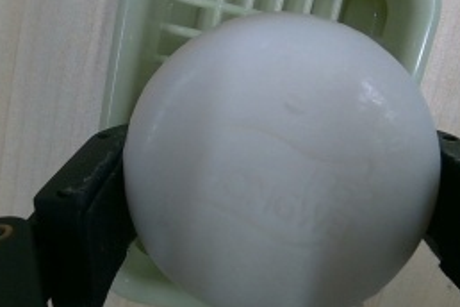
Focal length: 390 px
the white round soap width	6.2 centimeters
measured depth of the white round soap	7.0 centimeters
